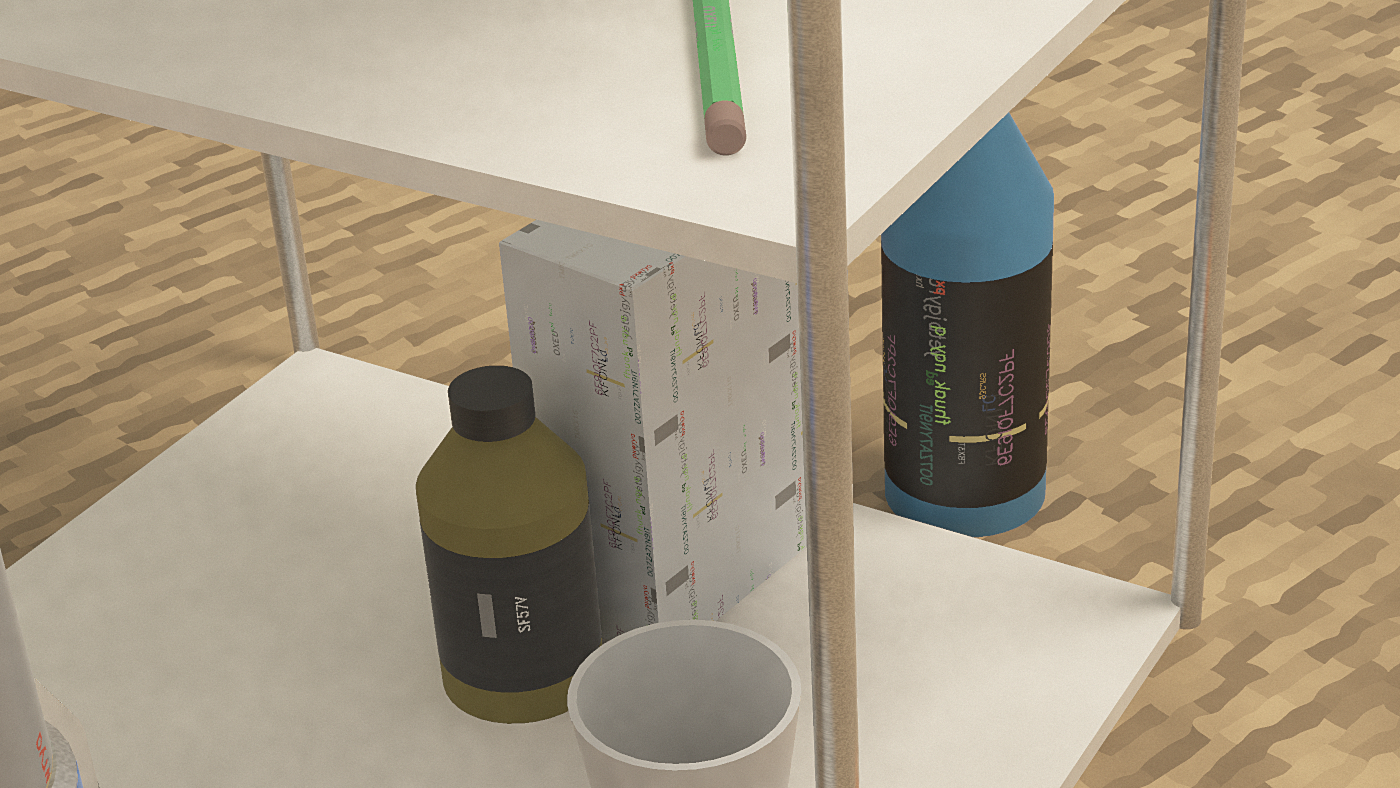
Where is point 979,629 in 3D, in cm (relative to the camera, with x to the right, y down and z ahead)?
(10.7, 9.1, 92.6)

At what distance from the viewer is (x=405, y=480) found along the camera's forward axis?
103.3 centimetres

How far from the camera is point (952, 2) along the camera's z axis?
0.696 m

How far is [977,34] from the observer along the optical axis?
2.220 ft

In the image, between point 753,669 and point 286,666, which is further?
point 286,666

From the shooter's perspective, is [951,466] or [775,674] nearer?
[775,674]

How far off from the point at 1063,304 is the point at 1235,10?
1.185 feet

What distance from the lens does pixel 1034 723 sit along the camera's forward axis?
87.8cm

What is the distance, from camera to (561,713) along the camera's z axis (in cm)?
89.6

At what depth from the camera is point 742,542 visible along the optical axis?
3.070ft

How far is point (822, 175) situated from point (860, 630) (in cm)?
39.9

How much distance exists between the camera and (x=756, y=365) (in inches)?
35.63

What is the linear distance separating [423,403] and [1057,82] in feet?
1.504

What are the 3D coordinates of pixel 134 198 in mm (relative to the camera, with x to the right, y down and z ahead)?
(-304, -105, 1293)

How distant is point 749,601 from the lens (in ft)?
3.112

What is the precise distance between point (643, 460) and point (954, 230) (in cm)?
15.4
